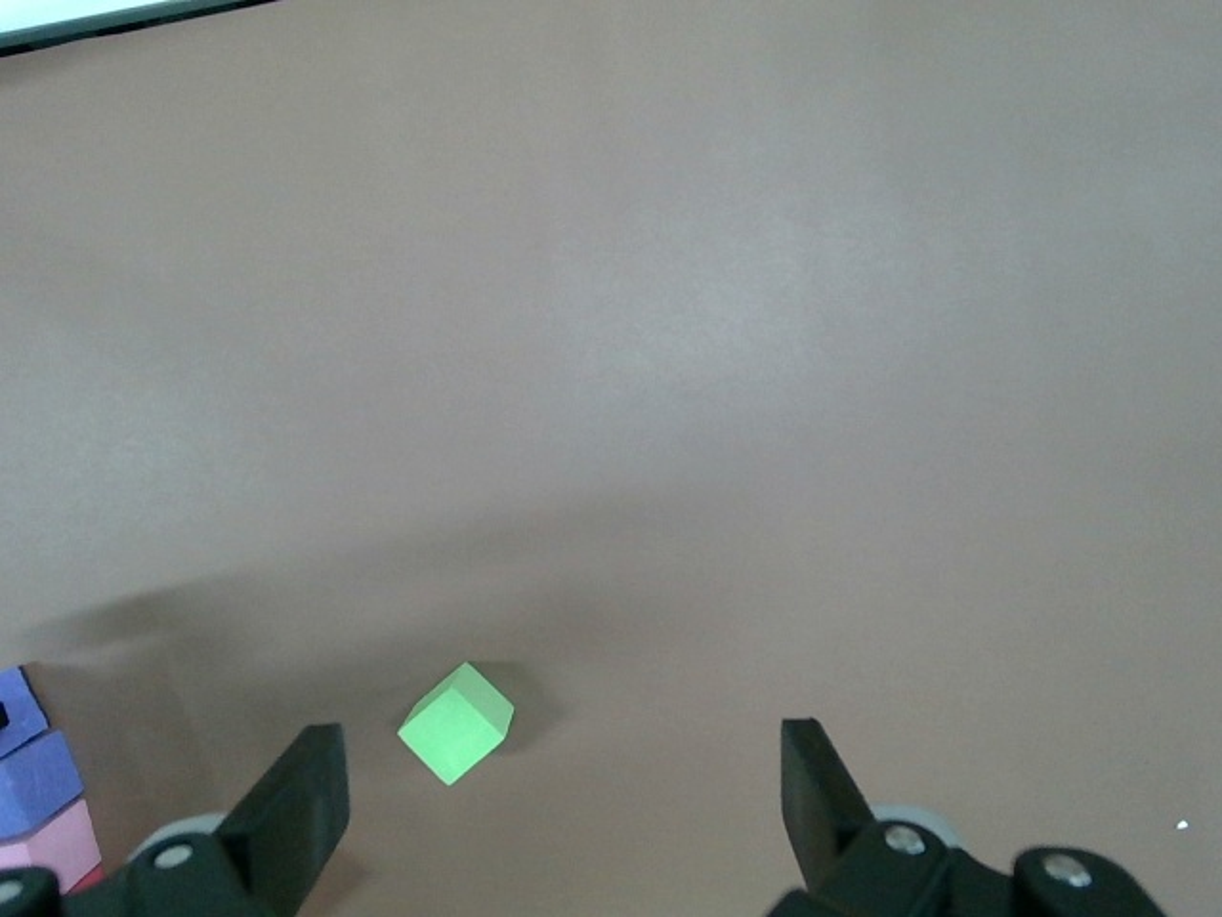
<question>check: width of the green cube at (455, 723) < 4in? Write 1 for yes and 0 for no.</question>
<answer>1</answer>
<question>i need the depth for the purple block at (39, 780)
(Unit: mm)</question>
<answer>Estimated at 601mm.</answer>
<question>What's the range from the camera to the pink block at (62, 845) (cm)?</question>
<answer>Around 60.7cm.</answer>
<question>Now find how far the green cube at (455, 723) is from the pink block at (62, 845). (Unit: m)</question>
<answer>That's roughly 0.355m.</answer>
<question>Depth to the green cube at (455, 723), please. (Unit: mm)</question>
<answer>Roughly 571mm.</answer>
